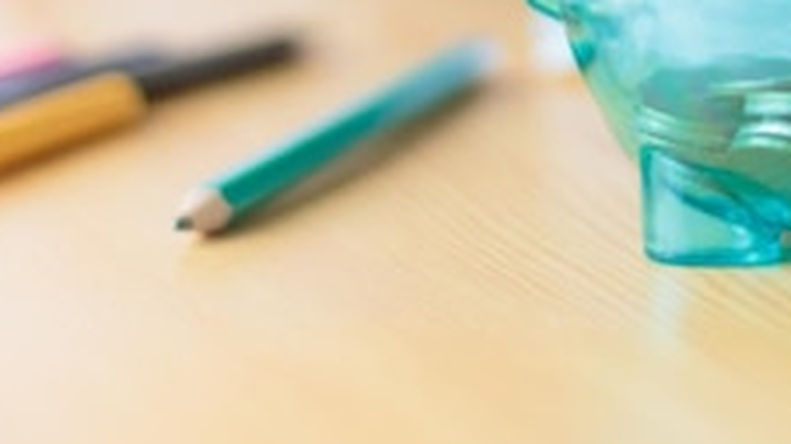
Give me the range from the camera to the green pencil at (334,138). Report lengths in inches. Answer in a sentence.

It's 28.8 inches away.

From this photo, how wide is the green pencil at (334,138) in inches? Answer in a sentence.

I'd say 0.3 inches.

